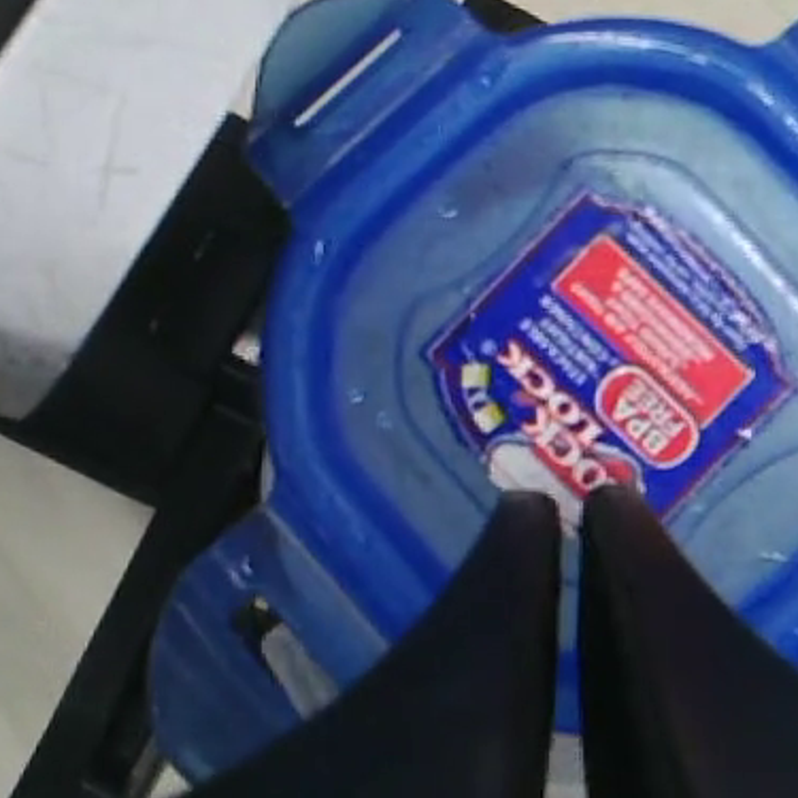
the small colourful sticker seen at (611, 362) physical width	4.0 centimeters
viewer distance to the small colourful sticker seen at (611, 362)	13.4 centimeters
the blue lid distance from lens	13.8 centimeters
